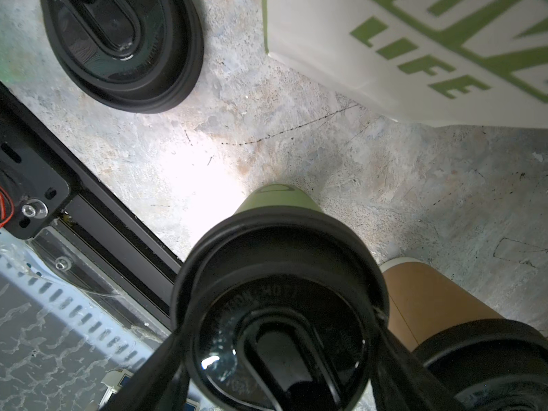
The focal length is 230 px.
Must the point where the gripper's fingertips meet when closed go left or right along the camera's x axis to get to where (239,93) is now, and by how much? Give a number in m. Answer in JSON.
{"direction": "left", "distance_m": 0.026}

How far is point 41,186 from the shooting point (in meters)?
0.18

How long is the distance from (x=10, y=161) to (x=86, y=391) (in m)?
0.23

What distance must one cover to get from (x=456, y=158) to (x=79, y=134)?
0.29 metres

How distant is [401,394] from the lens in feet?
0.20

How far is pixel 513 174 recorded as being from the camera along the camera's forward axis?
0.606 feet

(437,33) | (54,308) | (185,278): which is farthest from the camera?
(54,308)

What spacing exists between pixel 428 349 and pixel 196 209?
179mm

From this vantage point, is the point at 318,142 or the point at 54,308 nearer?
the point at 318,142

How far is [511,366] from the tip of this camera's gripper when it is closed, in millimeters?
116

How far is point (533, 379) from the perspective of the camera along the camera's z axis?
0.11 m

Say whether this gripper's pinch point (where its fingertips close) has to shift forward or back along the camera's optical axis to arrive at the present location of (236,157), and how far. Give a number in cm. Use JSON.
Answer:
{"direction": "forward", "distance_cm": 8.8}

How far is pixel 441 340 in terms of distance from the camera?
0.12 metres

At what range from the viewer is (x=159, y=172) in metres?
0.19

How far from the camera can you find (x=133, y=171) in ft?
0.61

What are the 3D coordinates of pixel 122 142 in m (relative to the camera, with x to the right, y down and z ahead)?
(-0.117, -0.045, 0.180)

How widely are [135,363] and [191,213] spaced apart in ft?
0.55

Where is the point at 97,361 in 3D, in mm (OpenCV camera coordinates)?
(-178, 147, 240)

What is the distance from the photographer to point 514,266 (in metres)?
0.21

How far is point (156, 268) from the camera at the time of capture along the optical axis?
0.21m

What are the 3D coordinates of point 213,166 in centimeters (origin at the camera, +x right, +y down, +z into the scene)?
(-4.8, -2.9, 18.5)

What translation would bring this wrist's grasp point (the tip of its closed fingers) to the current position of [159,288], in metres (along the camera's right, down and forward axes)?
(-0.107, 0.023, 0.123)

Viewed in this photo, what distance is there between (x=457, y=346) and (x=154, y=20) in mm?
234

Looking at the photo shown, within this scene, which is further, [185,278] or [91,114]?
[91,114]

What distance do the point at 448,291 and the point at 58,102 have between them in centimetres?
30.5

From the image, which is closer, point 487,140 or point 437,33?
point 437,33

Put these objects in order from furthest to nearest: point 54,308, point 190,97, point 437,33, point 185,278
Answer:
point 54,308 > point 190,97 > point 185,278 > point 437,33
